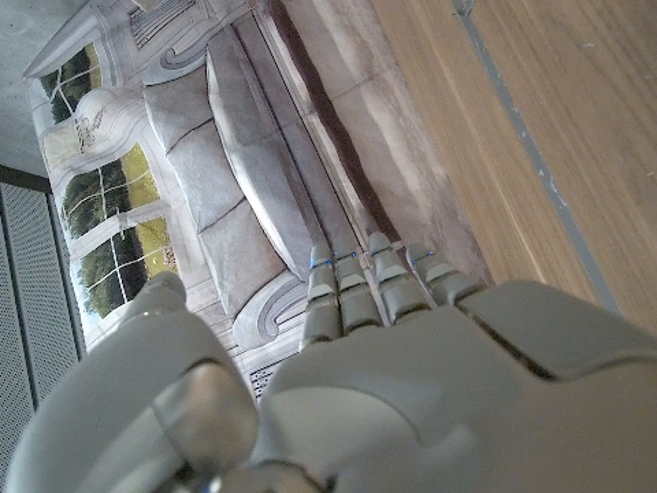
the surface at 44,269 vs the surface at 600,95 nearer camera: surface at 600,95
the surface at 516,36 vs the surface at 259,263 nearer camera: surface at 516,36
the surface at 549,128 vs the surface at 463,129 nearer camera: surface at 549,128
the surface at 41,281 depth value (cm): 122.4
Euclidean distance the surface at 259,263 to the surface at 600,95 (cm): 51.9
